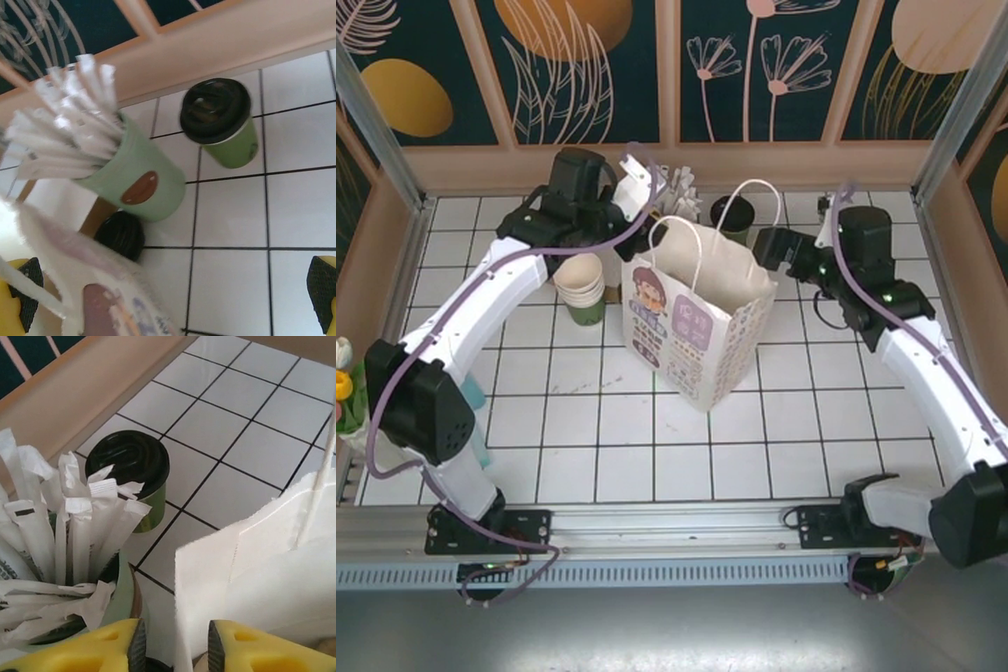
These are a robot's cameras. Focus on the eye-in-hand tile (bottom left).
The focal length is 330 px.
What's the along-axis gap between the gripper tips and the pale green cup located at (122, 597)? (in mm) 119
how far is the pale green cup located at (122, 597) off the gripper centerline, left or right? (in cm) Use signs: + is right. -3.8
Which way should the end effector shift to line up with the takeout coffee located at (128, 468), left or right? left
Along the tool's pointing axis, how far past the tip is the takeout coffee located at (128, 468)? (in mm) 246
